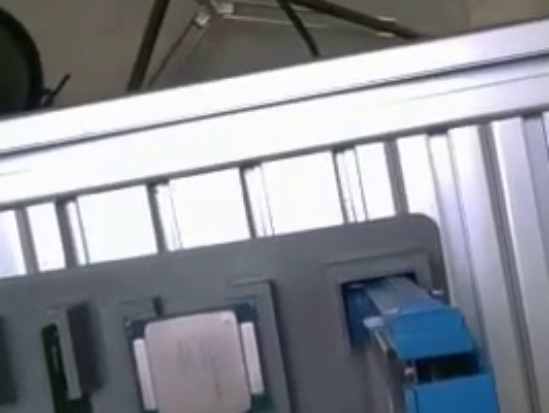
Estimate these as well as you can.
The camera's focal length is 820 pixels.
So how far away from us is pixel (87,52) in this picture? A rough figure will do.
Answer:
118 cm
please estimate depth for pixel (339,319)
A rough figure will do.
Answer:
33 cm
What depth would a depth sensor at the camera report for pixel (197,389)? A rough figure will do.
Answer:
32 cm
Which lies at the greater depth: pixel (395,387) or pixel (159,209)?
Answer:
Pixel (159,209)
From the camera, how far is pixel (424,172)? A rough figure will do.
Answer:
34 cm
What's the range from the camera to pixel (124,370)? A rough figure will do.
Answer:
33 cm
